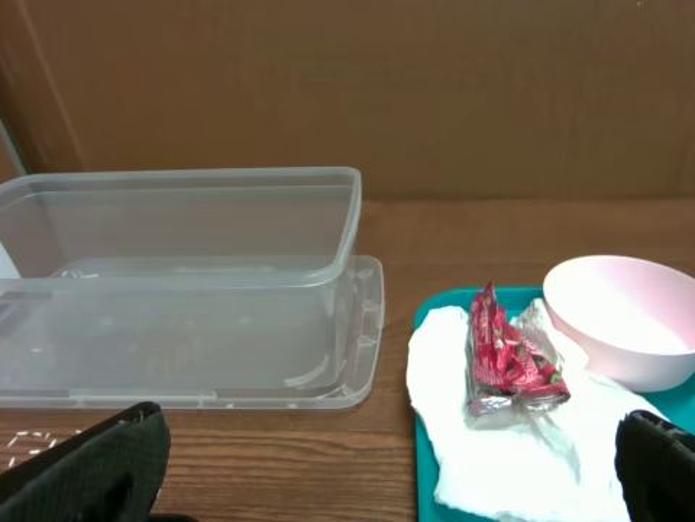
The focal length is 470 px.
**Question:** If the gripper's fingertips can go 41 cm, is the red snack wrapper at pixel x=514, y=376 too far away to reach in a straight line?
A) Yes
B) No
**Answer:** B)

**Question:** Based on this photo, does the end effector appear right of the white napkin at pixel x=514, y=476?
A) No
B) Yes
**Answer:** A)

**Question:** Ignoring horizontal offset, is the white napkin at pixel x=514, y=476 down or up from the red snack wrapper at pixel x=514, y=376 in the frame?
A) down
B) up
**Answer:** A)

